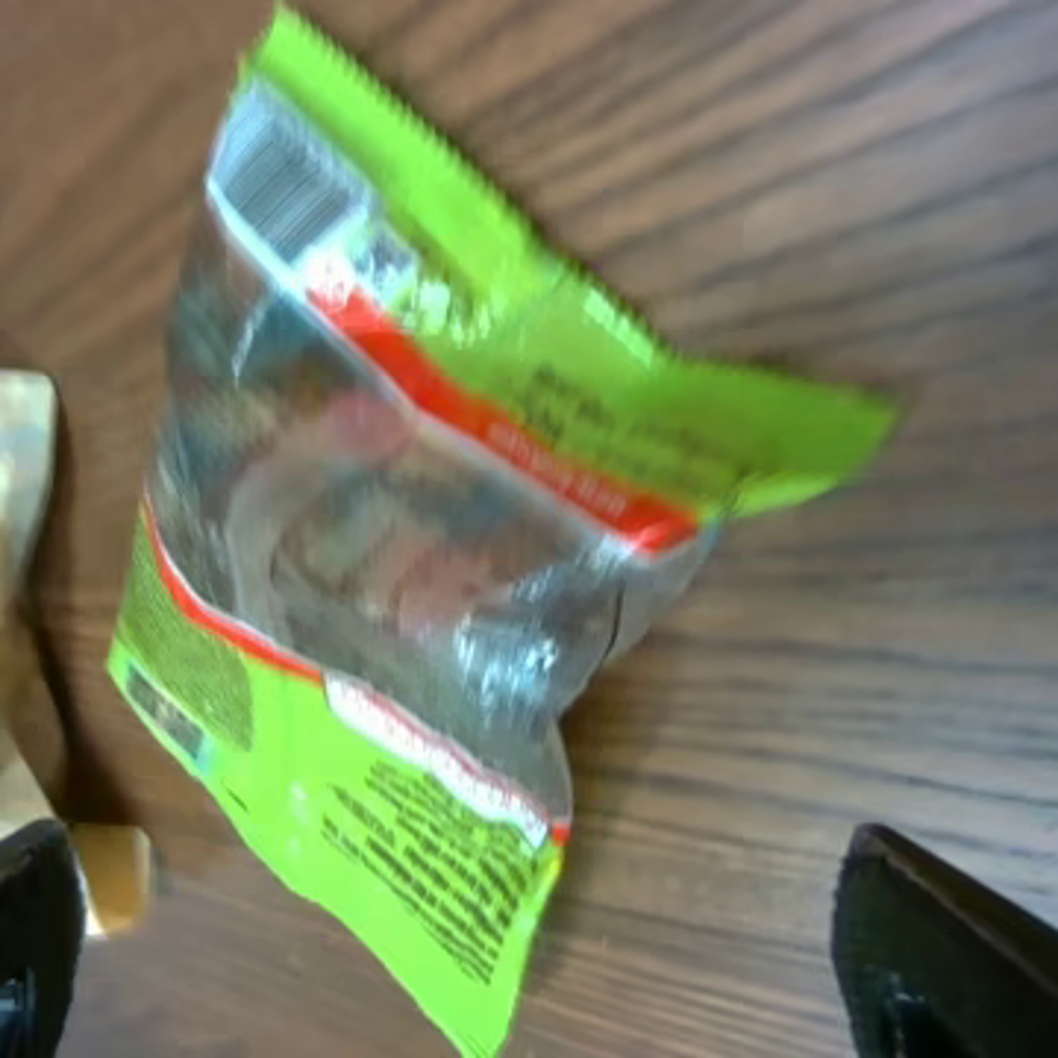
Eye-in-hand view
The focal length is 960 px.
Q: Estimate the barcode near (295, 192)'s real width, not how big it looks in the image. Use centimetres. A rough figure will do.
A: 2 centimetres
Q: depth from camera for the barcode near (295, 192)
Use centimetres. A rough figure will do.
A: 17 centimetres
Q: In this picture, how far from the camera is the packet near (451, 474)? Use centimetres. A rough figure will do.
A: 17 centimetres
